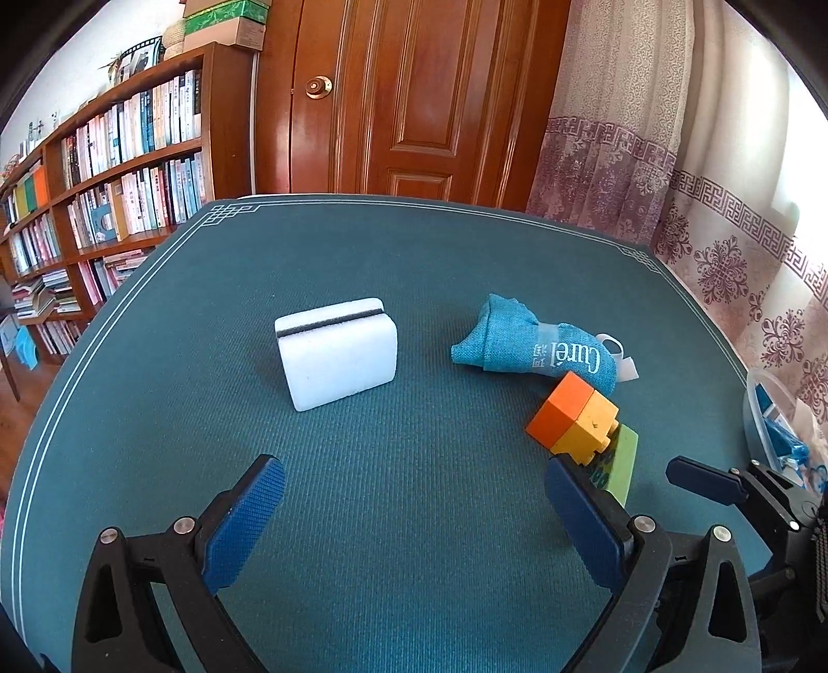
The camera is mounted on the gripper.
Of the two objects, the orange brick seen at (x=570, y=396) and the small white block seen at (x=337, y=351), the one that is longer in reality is the small white block.
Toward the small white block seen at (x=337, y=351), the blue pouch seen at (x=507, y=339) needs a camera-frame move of 9 centimeters left, 1 centimeter down and 3 centimeters back.
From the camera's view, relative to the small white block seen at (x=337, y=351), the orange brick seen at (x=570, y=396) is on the right.
